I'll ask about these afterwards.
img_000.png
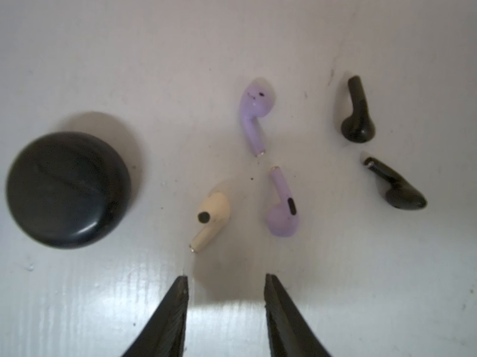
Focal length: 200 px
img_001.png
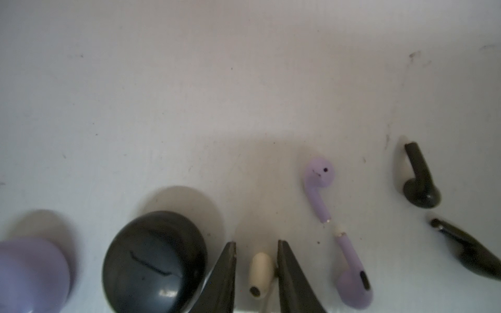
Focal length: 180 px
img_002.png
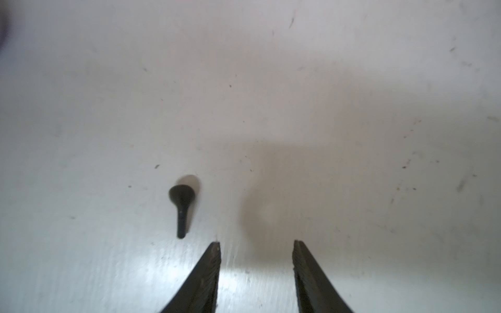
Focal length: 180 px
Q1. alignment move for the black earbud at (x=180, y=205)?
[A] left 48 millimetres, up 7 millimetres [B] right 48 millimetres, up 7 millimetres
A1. [A] left 48 millimetres, up 7 millimetres

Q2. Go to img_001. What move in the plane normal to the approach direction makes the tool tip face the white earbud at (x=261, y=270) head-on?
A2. Right 3 millimetres, down 7 millimetres.

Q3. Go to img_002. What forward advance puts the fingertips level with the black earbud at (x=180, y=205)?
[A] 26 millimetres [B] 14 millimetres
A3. [A] 26 millimetres

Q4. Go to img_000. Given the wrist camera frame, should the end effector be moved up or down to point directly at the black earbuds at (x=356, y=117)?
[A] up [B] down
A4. [A] up

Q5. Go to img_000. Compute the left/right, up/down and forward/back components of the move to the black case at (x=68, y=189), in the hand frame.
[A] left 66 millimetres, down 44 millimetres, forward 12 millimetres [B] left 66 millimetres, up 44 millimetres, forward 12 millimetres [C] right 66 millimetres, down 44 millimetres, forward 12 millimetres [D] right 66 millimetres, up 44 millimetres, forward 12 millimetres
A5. [B] left 66 millimetres, up 44 millimetres, forward 12 millimetres

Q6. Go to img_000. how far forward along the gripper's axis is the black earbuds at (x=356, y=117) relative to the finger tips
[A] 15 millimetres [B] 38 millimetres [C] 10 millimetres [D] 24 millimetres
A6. [B] 38 millimetres

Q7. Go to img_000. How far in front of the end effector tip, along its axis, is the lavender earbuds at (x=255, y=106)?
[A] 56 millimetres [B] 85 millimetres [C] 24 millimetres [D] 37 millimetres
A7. [D] 37 millimetres

